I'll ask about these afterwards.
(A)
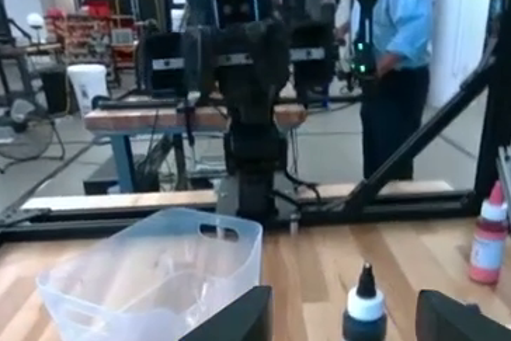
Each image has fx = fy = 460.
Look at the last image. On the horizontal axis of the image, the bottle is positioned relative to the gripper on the right.
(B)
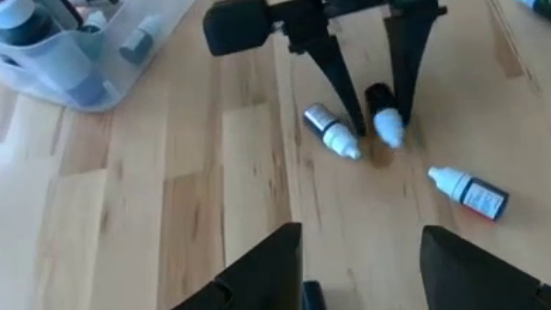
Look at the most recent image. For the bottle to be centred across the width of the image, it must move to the left.
